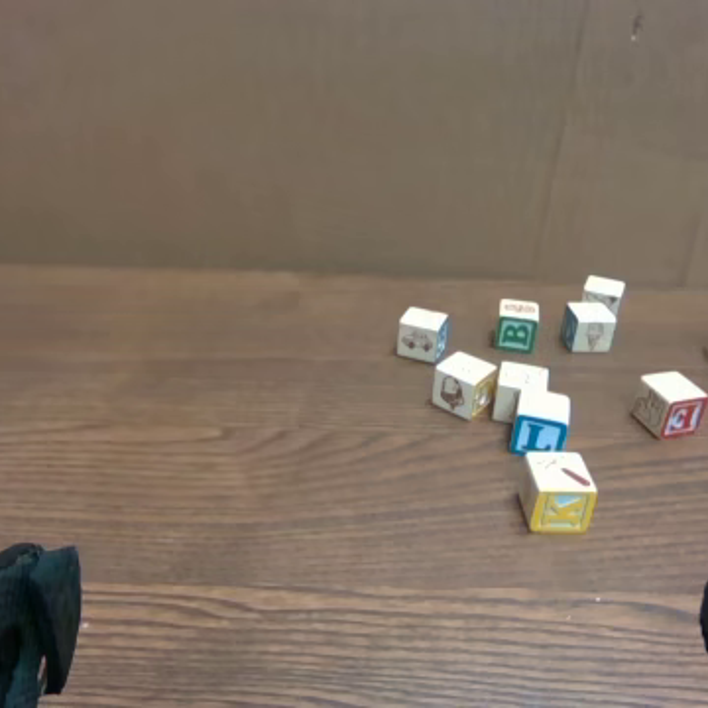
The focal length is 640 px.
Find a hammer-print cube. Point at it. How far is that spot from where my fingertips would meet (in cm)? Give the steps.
Where the fingertips would meet: at (357, 582), depth ≈ 9.5 cm
Hammer-print cube: at (465, 382), depth ≈ 40.7 cm
Ahead = object depth − fingertip depth = 40.7 − 9.5 = 31.2 cm
Right of the fingertips ≈ 6.5 cm
Down from the fingertips ≈ -1.7 cm
Total distance = √(ahead² + right² + down²) = √(31.2² + 6.5² + (-1.7)²) = 31.9 cm
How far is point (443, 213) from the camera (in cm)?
60.6
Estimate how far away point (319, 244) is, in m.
0.63
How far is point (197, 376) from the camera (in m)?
0.45
